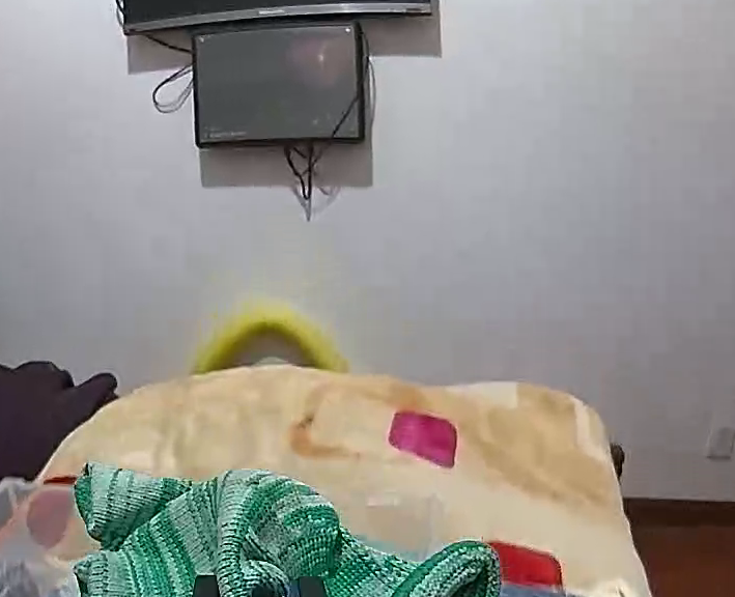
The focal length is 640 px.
The surface at x=348, y=376 or the surface at x=532, y=307, farther from camera? Tell me briefly.
The surface at x=532, y=307 is deeper.
Which is the more distant of the surface at x=35, y=248 and the green knitted cloth near x=248, y=565? Tell me briefly.
It's the surface at x=35, y=248.
How far do you reckon the surface at x=627, y=339 is from the green knitted cloth near x=248, y=565? Report lengths in m. Tell me briefly.
Somewhere around 1.59 metres.
how far away is the surface at x=348, y=376 from the surface at x=102, y=5
Report lengths in m. Tell me briefly.
Roughly 1.21 metres in a straight line.
Tell me the distance from the camera to the surface at x=627, y=339. Report lengths in m. Tell me briefly.
It's roughly 1.55 metres from the lens.
Please report the distance between the lens and the surface at x=102, y=5. Report lengths in m. Tell me briefly.
Depth: 1.43 metres.
Find the depth of the surface at x=165, y=95. Report lengths in m. Tell me briefly.
Maybe 1.48 metres.
